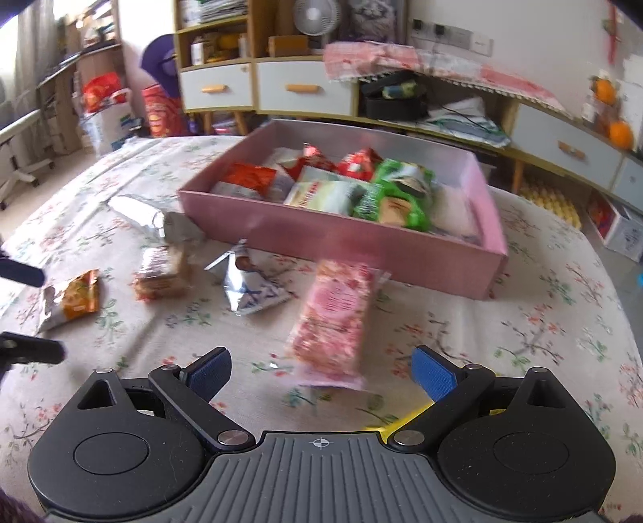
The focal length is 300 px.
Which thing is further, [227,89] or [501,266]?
[227,89]

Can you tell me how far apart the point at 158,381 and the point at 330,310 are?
0.09 metres

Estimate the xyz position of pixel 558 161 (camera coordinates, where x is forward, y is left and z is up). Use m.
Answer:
(0.727, -0.801, 0.395)

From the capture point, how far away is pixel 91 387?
65 mm

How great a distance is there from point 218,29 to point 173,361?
142.6 centimetres

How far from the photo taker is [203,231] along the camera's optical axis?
236 mm

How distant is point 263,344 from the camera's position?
174mm

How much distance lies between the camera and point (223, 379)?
11.3 cm

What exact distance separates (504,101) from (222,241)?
1.03 metres

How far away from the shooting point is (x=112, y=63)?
46.25 inches

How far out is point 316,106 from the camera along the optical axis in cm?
93.4

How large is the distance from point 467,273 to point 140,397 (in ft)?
0.64

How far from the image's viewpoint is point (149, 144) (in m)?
0.43

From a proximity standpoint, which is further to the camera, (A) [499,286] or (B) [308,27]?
(B) [308,27]

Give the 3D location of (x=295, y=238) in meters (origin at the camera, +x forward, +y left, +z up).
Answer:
(0.214, 0.019, 0.028)

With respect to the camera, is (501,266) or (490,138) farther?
(490,138)

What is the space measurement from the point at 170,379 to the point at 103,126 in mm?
1873

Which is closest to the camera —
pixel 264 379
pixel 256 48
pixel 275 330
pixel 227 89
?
pixel 264 379

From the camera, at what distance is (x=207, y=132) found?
1174 mm

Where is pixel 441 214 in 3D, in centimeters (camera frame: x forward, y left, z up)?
(23.2, -9.9, 5.3)

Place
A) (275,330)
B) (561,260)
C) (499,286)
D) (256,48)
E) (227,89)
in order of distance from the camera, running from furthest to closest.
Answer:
1. (227,89)
2. (256,48)
3. (561,260)
4. (499,286)
5. (275,330)

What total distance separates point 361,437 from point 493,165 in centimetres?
109.2

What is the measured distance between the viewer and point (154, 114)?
116.4 centimetres
